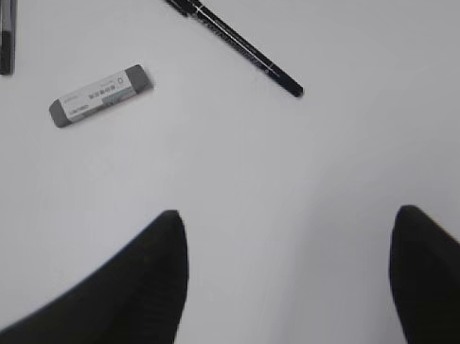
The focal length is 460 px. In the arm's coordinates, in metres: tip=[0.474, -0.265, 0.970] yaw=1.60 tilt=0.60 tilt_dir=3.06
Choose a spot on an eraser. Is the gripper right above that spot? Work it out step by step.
Eraser: at (79, 104)
Where the gripper would land: (267, 233)
Offset right in the picture ≈ -0.119 m
Offset up in the picture ≈ 0.082 m
Picture right, in the arm's axes = (cos(yaw), sin(yaw)) = (cos(1.60), sin(1.60)) = (-0.029, 1.000)
Picture up, in the arm's axes = (-sin(yaw), cos(yaw)) = (-1.000, -0.029)
Move = offset right × picture right + offset up × picture up = -0.119 × (-0.029, 1.000) + 0.082 × (-1.000, -0.029) = (-0.079, -0.121) m
Goal = tip + move = (0.474, -0.265) + (-0.079, -0.121) = (0.395, -0.386) m
Distance to move = √((-0.079)² + (-0.121)²) = 0.145 m
Lined up (within 0.02 m)? 0.145 ≥ 0.02, so no
